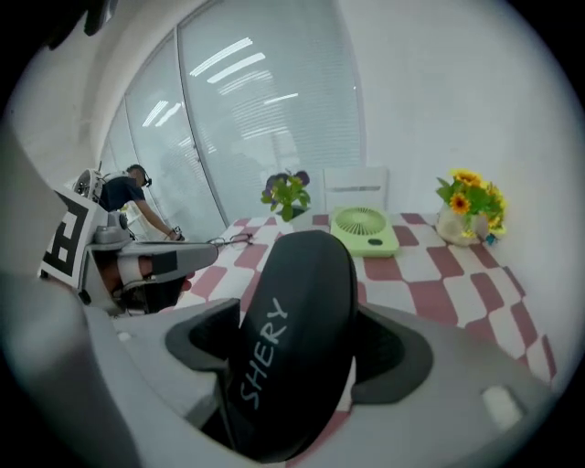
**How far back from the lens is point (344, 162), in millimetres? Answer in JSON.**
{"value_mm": 671}

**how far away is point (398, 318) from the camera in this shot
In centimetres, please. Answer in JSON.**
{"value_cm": 8}

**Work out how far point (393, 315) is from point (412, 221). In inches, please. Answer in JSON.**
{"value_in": 14}

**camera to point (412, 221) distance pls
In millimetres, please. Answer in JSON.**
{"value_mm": 305}

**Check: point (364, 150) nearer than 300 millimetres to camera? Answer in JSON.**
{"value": false}

